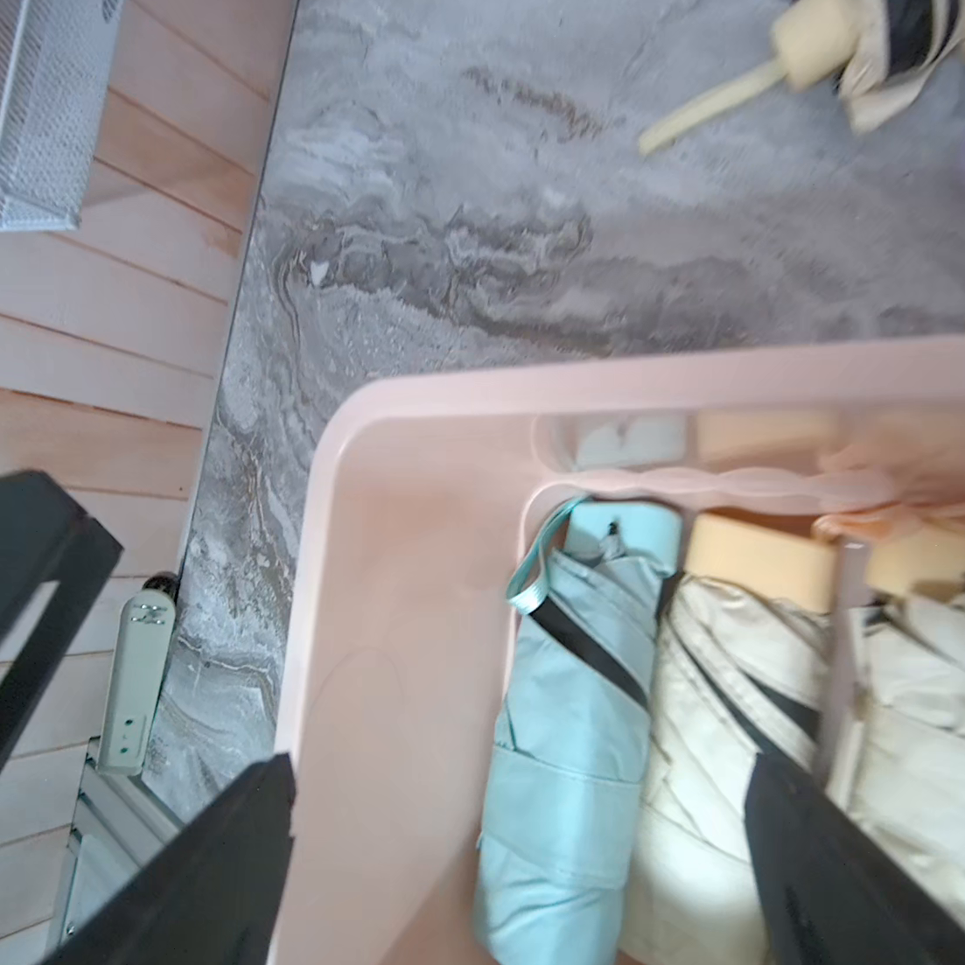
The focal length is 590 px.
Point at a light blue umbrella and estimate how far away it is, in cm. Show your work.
Location: (572, 729)
Opposite edges: (495, 732), (647, 755)
Size in pixels = √((647 - 495)² + (755 - 732)²) = 154 px
Physical size ≈ 6.0 cm
Depth = focal length × physical size / size in pixels = 590 × 6.0 / 154 = 23.0 cm
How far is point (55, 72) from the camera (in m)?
0.373
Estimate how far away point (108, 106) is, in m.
0.458
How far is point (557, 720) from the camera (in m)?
0.215
